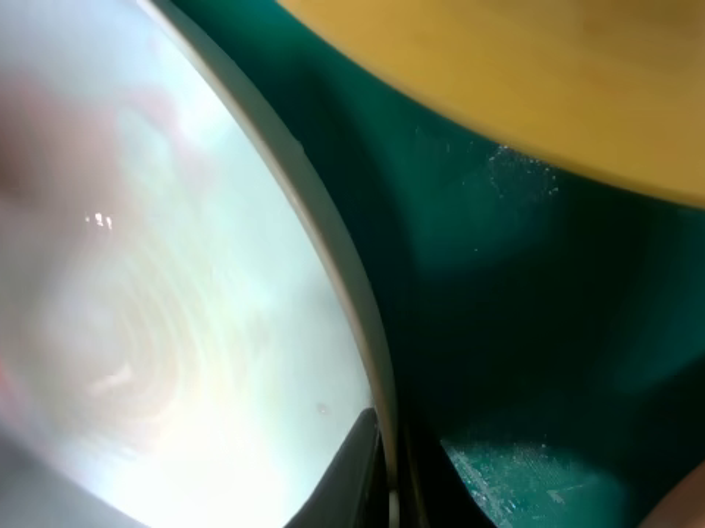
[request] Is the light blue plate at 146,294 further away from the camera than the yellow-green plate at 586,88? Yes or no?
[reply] Yes.
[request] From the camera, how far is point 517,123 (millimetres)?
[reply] Roughly 65 mm.
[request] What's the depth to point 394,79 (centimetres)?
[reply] Roughly 7.0 cm.
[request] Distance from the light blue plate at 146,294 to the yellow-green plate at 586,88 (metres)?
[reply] Roughly 0.100 m.
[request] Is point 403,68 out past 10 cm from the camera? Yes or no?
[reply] No.
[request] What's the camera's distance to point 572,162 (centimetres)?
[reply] Roughly 6.4 cm.
